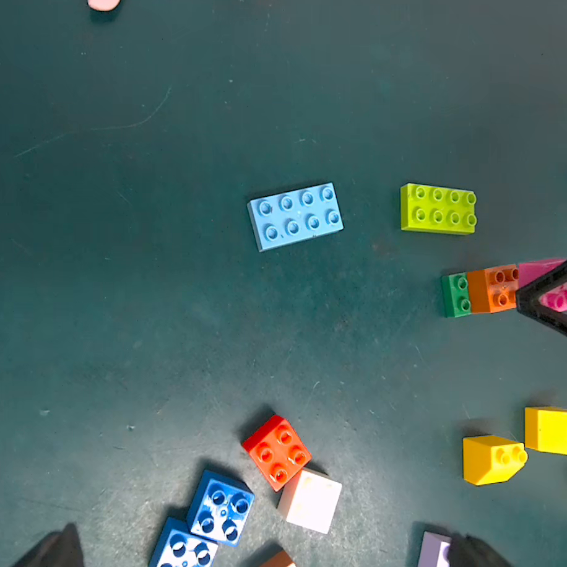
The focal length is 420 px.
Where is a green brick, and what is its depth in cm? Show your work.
Pixel: (438, 208)
Edges: (436, 232), (440, 187)
Size in the image = sqrt((440 - 436)**2 + (232 - 187)**2) = 45 px
Real size ~ 3.3 cm
Depth = focal length * real size / size in the image = 420 * 3.3 / 45 = 30.8 cm
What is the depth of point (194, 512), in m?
0.252
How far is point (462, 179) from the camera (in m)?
0.336
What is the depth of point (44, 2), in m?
0.245
